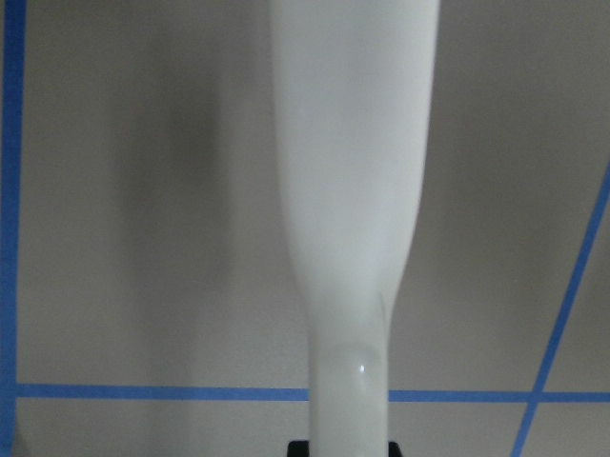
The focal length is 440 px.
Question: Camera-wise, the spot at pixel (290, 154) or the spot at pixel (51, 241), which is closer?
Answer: the spot at pixel (290, 154)

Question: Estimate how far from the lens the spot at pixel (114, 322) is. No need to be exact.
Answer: 278 mm

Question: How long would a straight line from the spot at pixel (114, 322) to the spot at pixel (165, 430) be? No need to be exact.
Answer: 89 mm

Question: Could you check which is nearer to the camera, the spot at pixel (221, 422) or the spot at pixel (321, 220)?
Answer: the spot at pixel (321, 220)

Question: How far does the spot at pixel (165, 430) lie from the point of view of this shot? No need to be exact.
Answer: 305 mm

